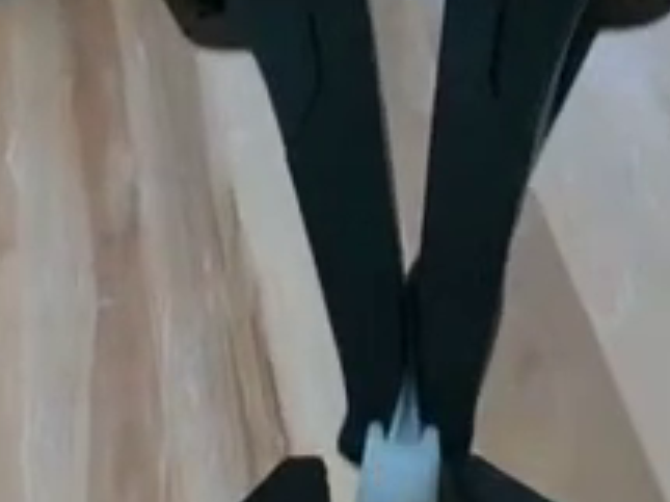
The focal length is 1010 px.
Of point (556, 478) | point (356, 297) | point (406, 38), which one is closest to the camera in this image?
point (356, 297)

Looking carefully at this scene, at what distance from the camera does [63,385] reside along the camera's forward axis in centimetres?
31.4

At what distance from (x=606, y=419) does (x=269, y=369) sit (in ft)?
0.328

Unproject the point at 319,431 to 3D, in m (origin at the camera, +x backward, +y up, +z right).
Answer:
(-0.296, -0.054, -0.005)

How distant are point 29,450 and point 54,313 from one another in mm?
51

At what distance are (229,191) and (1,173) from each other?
90 millimetres

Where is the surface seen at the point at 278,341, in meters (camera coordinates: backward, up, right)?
(-0.317, -0.029, -0.018)

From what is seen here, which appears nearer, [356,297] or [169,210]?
[356,297]

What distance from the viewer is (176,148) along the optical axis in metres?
0.374

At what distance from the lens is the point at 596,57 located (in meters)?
0.380

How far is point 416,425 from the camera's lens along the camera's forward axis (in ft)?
0.385

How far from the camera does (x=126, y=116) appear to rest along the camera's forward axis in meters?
0.387

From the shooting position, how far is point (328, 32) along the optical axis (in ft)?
0.390

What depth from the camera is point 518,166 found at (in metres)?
0.115

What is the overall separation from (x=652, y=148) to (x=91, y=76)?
213mm

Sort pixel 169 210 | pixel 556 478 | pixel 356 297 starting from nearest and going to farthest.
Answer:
1. pixel 356 297
2. pixel 556 478
3. pixel 169 210

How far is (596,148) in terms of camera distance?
35.3cm

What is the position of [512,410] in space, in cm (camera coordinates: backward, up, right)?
(-29.5, -4.7, 5.1)

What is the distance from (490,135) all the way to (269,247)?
0.228m

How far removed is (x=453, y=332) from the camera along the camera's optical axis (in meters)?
0.115

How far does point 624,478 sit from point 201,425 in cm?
12.2

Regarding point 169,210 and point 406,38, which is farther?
point 406,38

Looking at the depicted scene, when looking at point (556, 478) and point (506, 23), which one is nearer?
point (506, 23)
